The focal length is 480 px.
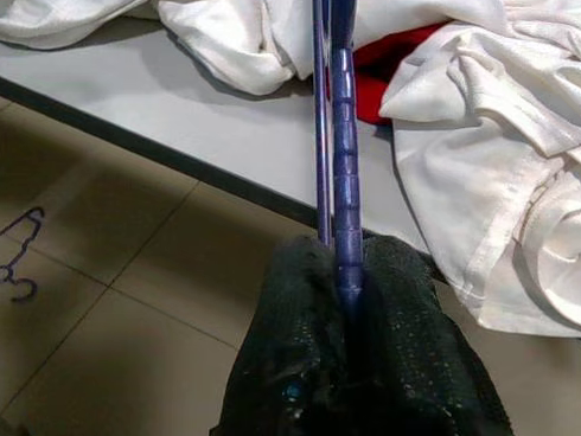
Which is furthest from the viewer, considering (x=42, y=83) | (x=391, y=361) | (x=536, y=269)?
(x=42, y=83)

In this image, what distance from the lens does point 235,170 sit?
27.2 centimetres

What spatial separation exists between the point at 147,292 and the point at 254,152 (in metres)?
0.82

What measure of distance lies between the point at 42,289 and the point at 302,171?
90.0cm

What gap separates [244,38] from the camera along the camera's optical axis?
300 millimetres

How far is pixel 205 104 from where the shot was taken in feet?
1.00

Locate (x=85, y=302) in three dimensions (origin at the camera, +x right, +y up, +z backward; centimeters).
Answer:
(-41.6, -17.3, -99.6)

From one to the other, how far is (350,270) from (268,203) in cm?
19.6

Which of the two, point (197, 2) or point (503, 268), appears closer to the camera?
point (503, 268)

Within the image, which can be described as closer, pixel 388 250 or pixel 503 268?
pixel 388 250

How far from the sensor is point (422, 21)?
288 millimetres

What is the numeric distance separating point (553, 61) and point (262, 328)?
0.24 meters

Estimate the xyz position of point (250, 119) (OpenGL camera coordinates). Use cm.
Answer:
(-2.4, 6.2, -30.3)

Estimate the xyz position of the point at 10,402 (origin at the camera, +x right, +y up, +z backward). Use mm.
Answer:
(-494, -326, -865)

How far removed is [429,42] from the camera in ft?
0.94

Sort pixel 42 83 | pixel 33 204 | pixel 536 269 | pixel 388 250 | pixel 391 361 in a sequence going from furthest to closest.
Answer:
pixel 33 204 → pixel 42 83 → pixel 536 269 → pixel 388 250 → pixel 391 361

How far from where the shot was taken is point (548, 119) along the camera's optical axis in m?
0.24

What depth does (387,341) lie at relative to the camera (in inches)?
2.44

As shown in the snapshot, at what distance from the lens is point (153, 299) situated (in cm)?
102.0

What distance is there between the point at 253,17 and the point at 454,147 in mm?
159

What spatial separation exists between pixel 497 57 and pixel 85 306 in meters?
0.94

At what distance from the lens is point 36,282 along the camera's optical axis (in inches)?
39.66

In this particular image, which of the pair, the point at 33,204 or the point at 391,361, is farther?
the point at 33,204
